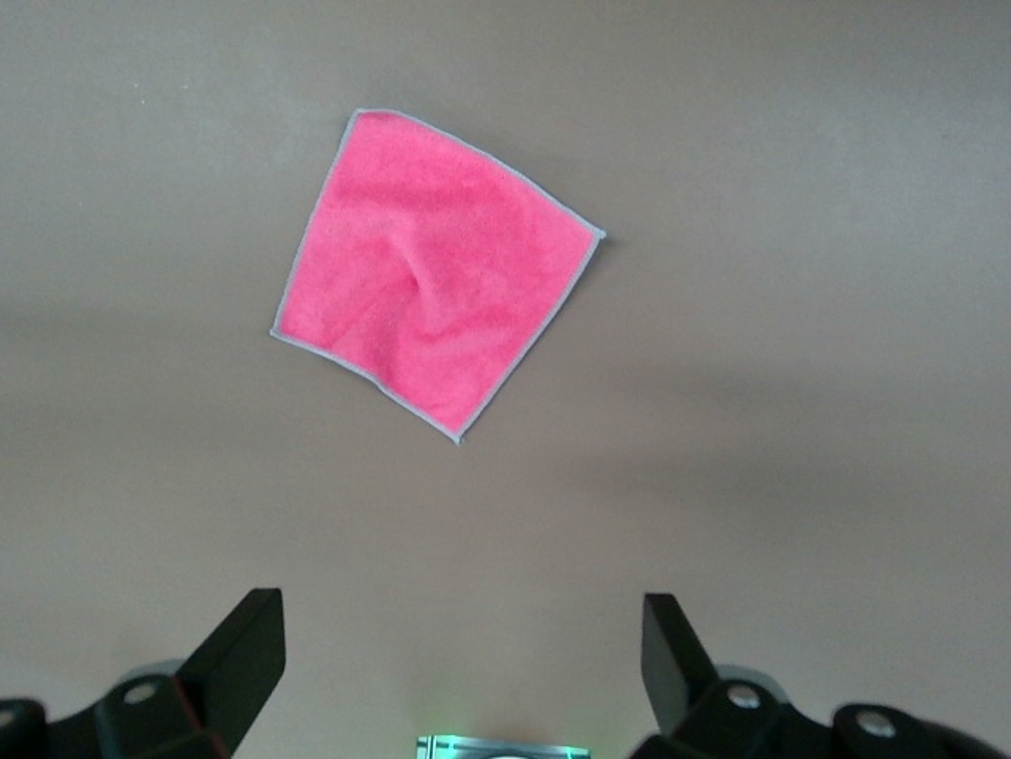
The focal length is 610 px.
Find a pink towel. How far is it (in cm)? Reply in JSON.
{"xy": [436, 261], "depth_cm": 53.6}
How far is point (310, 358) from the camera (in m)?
0.56
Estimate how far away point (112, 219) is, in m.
0.53
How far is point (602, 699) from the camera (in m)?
0.66
